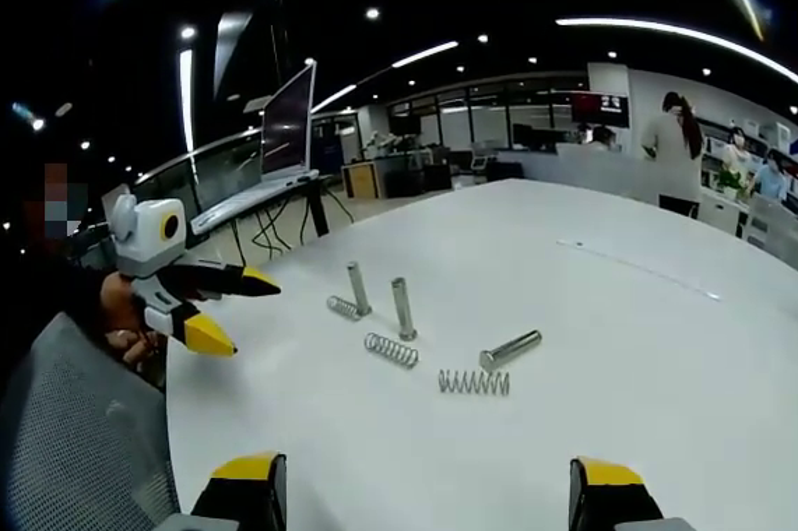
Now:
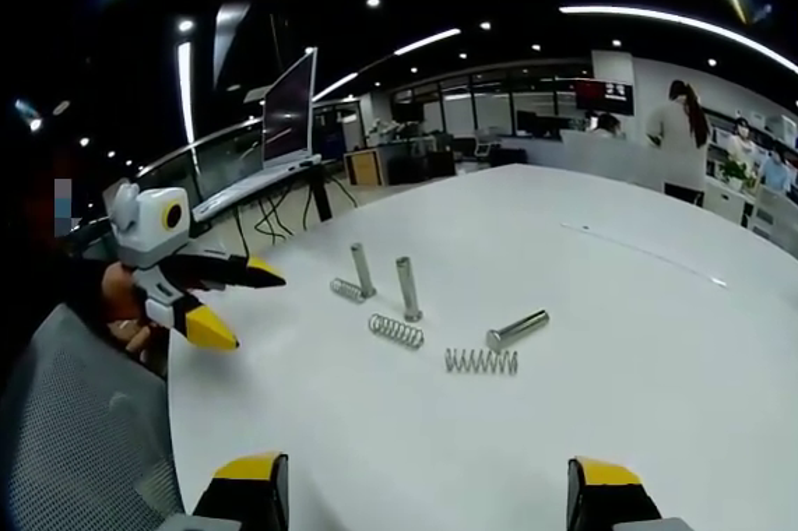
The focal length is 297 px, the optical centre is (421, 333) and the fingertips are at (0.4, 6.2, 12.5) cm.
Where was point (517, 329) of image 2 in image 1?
[510, 349]
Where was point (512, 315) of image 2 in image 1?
[505, 335]
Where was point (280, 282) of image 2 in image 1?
[275, 291]
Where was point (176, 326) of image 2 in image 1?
[175, 333]
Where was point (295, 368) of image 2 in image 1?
[292, 382]
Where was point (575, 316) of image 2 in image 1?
[569, 333]
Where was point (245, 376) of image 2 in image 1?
[242, 389]
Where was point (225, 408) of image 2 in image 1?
[222, 419]
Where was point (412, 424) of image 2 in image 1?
[407, 442]
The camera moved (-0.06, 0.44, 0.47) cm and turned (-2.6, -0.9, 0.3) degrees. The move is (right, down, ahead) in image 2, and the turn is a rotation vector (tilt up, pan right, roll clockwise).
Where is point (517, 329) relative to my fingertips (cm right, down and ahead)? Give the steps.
In image 1: (510, 349)
Lens distortion: small
Without the rotation = (510, 349) rotated by (2.6, 0.9, -0.3) degrees = (515, 335)
Shift in y = 335 − 329 = 6 px, too small to triangulate
Estimated depth ≈ 22.6 cm
Right of the camera ≈ 7.6 cm
Down from the camera ≈ -0.3 cm
Offset = (right, down, depth) − fingertips = (7.6, -0.3, 22.6) − (0.4, 6.2, 12.5) = (7.2, -6.5, 10.1) cm
Would the fingertips close on that exact spot? no
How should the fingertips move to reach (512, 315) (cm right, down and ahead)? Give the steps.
In image 1: (505, 335)
Lens distortion: small
Without the rotation = (505, 335) rotated by (2.6, 0.9, -0.3) degrees = (510, 321)
Shift in y = 321 − 315 = 6 px, too small to triangulate
Estimated depth ≈ 25.5 cm
Right of the camera ≈ 8.0 cm
Down from the camera ≈ -1.6 cm
Offset = (right, down, depth) − fingertips = (8.0, -1.6, 25.5) − (0.4, 6.2, 12.5) = (7.6, -7.8, 13.0) cm
Would the fingertips close on that exact spot? no
